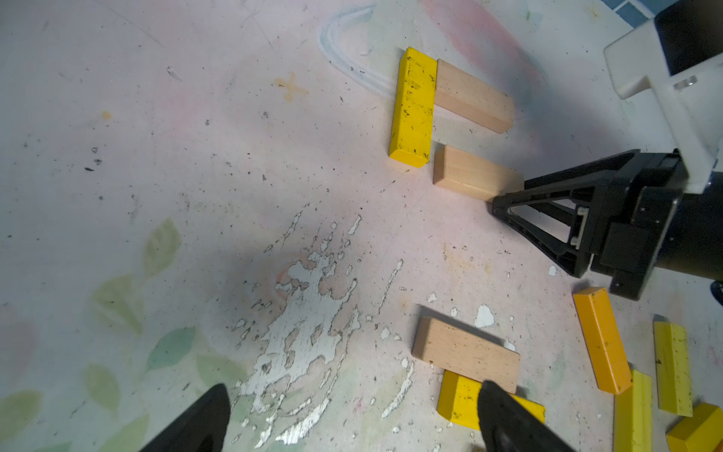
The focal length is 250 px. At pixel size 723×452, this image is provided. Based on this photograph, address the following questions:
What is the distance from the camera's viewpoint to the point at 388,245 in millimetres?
192

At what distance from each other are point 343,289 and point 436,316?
79mm

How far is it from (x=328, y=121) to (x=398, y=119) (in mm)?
56

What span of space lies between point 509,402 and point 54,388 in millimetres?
198

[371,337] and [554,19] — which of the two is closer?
[371,337]

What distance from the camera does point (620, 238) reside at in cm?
13.6

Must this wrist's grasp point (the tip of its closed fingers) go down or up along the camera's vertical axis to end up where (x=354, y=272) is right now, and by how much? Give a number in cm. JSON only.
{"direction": "up", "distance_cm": 3.0}

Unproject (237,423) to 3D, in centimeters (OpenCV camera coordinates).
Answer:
(-6.6, 9.6, 14.4)

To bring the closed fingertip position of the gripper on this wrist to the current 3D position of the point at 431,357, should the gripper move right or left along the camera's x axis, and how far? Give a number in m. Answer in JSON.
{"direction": "right", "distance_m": 0.055}

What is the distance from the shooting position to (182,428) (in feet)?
0.23

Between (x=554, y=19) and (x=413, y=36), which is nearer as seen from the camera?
(x=413, y=36)

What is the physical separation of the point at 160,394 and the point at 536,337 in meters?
0.28

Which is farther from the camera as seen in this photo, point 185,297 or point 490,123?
point 490,123

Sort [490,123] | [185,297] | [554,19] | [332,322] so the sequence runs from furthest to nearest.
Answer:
[554,19], [490,123], [332,322], [185,297]

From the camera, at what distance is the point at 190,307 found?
145 mm

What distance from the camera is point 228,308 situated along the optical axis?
151 millimetres

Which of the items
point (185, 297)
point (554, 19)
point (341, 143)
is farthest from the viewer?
point (554, 19)

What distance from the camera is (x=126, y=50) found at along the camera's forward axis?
0.15 meters

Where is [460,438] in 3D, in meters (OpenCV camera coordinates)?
(0.081, 0.138, 0.190)

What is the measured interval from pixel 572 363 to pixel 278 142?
0.32 m

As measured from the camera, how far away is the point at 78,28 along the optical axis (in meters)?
0.15

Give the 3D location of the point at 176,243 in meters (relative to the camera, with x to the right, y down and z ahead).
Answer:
(-0.102, 0.001, 0.147)

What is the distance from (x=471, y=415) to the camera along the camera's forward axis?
0.18 meters

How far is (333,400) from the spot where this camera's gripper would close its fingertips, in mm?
82

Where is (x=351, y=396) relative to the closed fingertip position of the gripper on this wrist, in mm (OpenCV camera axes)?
(-1, 45, 72)

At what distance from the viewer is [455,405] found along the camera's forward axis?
178mm

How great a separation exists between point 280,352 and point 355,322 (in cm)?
5.1
